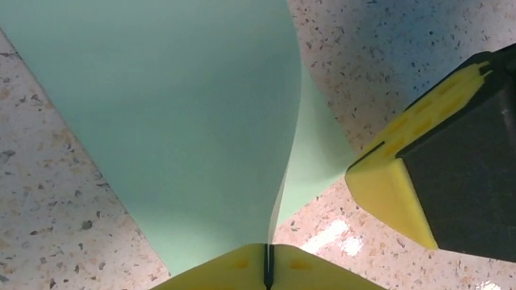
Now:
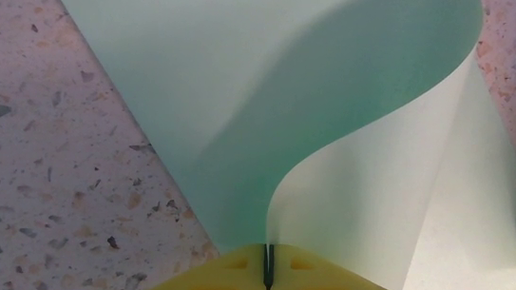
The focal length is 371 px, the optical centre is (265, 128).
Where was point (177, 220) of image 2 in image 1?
[40, 109]
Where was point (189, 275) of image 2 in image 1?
on the gripper
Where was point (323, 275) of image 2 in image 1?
on the gripper
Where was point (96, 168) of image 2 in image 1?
out of view
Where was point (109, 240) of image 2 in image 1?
out of view
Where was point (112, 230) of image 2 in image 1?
out of view
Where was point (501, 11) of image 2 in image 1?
out of view
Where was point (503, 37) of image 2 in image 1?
out of view
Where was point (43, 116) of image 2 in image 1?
out of view
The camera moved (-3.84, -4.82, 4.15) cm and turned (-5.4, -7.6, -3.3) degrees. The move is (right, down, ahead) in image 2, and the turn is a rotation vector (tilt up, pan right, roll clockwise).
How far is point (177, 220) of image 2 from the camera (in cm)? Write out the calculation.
In image 1: (40, 109)
Lens distortion: small
Corrected for the turn = (40, 109) rotated by (5.4, 7.6, 3.3) degrees = (103, 65)
Parallax in y = 65 - 220 = -155 px
Pixels from centre = 65 - 128 = -63 px
Depth = (focal length × move down - pixels from centre × move ahead) / parallax = (371 × (-4.82) - (-63) × 4.15) / (-155) = (-1788.22 - (-261.45)) / (-155) = -1526.77 / (-155) = 9.9 cm
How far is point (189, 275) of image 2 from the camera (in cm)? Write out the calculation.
In image 1: it moves with the camera, so can't triangulate
Estimated depth ≈ 7.4 cm
